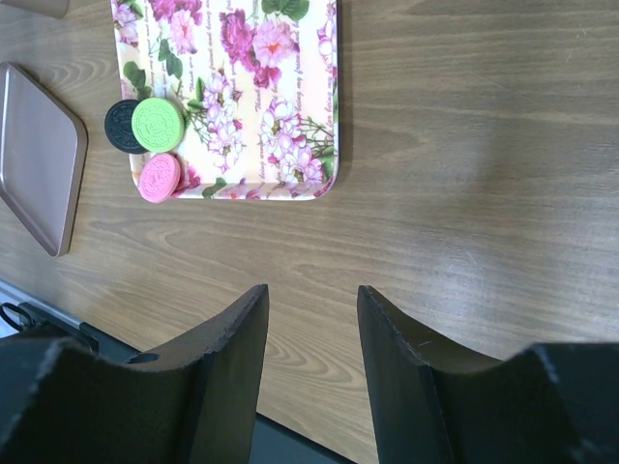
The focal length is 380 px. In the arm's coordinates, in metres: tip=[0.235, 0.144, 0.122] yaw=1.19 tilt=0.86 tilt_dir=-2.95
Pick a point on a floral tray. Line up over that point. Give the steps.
Floral tray: pixel (248, 67)
Spot straight below the gripper: (405, 231)
Offset right in the image ≈ -0.119 m
Offset up in the image ≈ 0.112 m
Image right, in the arm's axes = (cos(yaw), sin(yaw)) = (cos(1.19), sin(1.19)) = (0.372, 0.928)
Image up, in the arm's axes = (-sin(yaw), cos(yaw)) = (-0.928, 0.372)
Move = offset right · image right + offset up · image up = -0.119 · (0.372, 0.928) + 0.112 · (-0.928, 0.372) = (-0.148, -0.069) m
Goal = tip + move = (0.235, 0.144) + (-0.148, -0.069) = (0.087, 0.075) m
Distance to move = √((-0.148)² + (-0.069)²) = 0.163 m
Lined up already (within 0.02 m)? 0.163 ≥ 0.02, so no
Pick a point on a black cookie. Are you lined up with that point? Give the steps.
Black cookie: pixel (119, 132)
Spot straight below the gripper: (405, 231)
Offset right in the image ≈ -0.246 m
Offset up in the image ≈ 0.069 m
Image right, in the arm's axes = (cos(yaw), sin(yaw)) = (cos(1.19), sin(1.19)) = (0.372, 0.928)
Image up, in the arm's axes = (-sin(yaw), cos(yaw)) = (-0.928, 0.372)
Move = offset right · image right + offset up · image up = -0.246 · (0.372, 0.928) + 0.069 · (-0.928, 0.372) = (-0.156, -0.203) m
Goal = tip + move = (0.235, 0.144) + (-0.156, -0.203) = (0.079, -0.059) m
Distance to move = √((-0.156)² + (-0.203)²) = 0.256 m
Lined up (within 0.02 m)? 0.256 ≥ 0.02, so no
